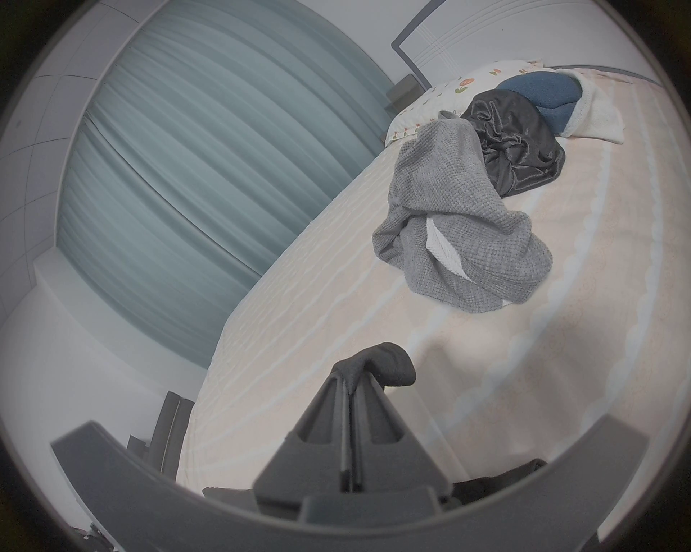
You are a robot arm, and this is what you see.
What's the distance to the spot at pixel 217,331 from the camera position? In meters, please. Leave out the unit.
1.587

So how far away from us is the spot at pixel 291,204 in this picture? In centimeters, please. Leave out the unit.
117.9

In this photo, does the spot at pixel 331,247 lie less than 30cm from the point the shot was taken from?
No

